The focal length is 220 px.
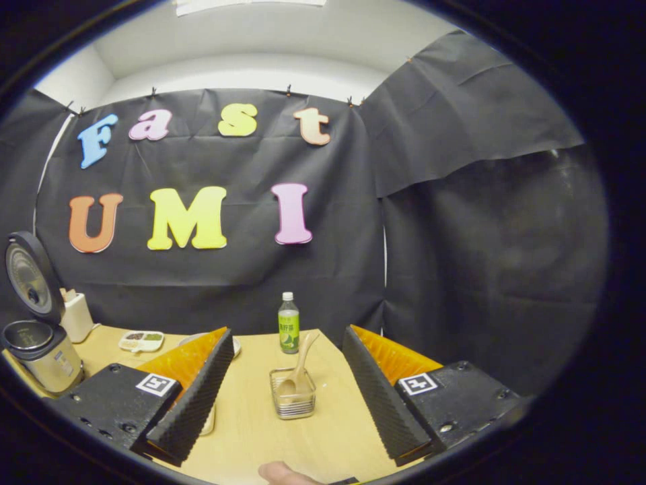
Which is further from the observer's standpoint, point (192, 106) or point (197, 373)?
point (192, 106)

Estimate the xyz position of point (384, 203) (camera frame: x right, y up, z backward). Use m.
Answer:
(0.318, 0.220, -1.054)

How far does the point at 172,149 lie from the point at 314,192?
732 millimetres

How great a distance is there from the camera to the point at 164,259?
713 millimetres

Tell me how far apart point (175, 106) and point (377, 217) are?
50.64 inches

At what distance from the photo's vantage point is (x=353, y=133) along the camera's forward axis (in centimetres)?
113.2

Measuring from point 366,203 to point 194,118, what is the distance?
3.368ft

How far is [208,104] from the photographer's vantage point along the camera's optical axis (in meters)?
0.83

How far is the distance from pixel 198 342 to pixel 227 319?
0.82 m

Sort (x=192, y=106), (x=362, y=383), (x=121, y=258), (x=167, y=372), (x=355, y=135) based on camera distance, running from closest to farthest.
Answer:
(x=167, y=372) → (x=362, y=383) → (x=121, y=258) → (x=192, y=106) → (x=355, y=135)

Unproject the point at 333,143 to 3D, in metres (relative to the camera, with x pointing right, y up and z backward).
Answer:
(0.078, 0.619, -1.081)

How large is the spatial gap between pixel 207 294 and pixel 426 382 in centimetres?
90.1

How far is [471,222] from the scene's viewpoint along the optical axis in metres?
0.63

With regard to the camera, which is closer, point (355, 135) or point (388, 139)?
point (388, 139)

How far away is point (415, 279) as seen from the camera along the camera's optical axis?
0.88 meters

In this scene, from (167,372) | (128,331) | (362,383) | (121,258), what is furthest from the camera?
(121,258)

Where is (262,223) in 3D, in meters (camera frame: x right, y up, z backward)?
(-0.258, 0.095, -0.906)

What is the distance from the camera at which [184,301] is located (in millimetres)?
733

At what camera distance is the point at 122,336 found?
1.426 ft

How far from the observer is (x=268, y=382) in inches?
15.90

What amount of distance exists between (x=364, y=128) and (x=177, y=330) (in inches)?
62.57

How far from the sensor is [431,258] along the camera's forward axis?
32.25 inches

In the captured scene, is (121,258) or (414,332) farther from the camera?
(414,332)
